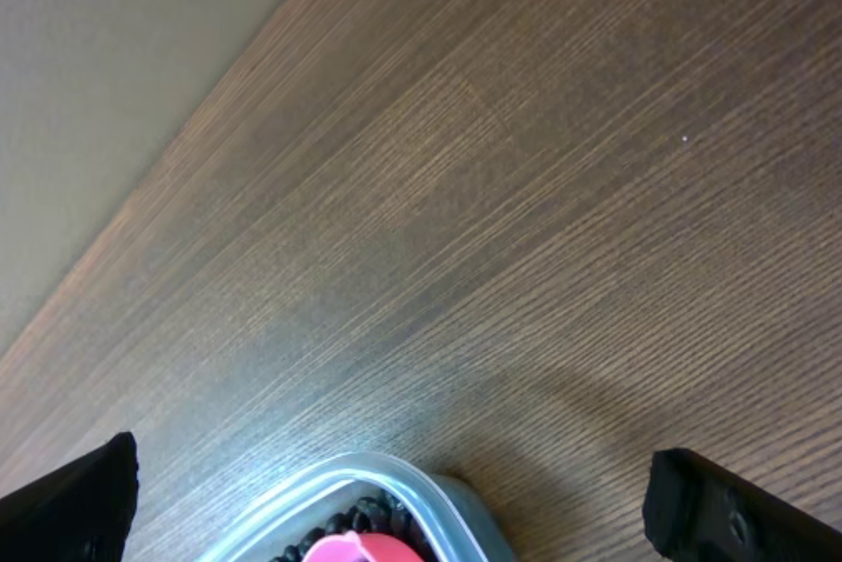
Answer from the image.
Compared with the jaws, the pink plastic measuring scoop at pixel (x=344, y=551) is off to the left.
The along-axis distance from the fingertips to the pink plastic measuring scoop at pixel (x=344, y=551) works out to 0.08 m.
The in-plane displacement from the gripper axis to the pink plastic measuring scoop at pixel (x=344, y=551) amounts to 0.02 m to the left and 0.12 m down.
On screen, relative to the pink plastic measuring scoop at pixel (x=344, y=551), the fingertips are higher.
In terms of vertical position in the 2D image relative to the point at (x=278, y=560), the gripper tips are further up.
